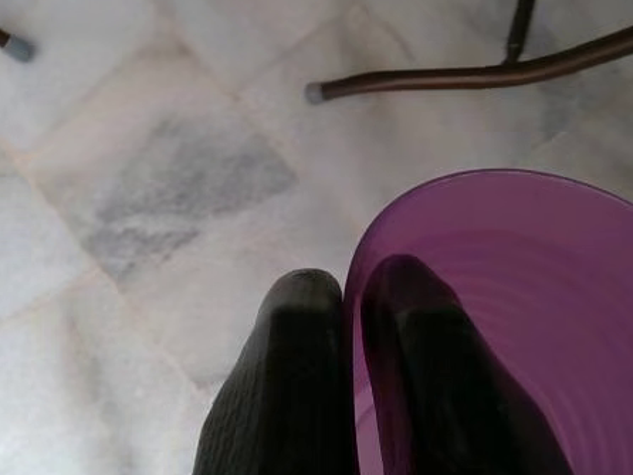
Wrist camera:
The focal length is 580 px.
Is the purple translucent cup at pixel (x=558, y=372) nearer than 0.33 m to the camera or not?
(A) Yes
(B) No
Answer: A
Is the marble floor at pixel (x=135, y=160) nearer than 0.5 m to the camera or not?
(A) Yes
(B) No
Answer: B
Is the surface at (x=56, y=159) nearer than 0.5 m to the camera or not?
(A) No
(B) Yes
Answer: A
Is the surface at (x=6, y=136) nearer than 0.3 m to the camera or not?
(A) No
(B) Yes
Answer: A
